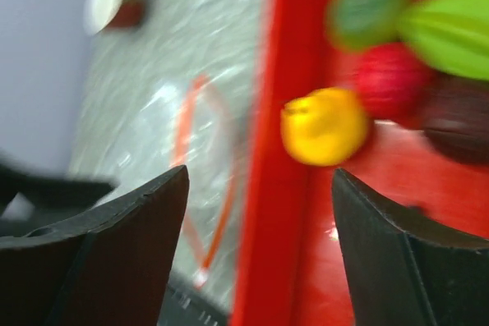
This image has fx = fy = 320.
The camera is separated from the red tray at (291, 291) by 347 millimetres.
For the fingers to line up with the red tray, the hand should shift 29 millimetres right.
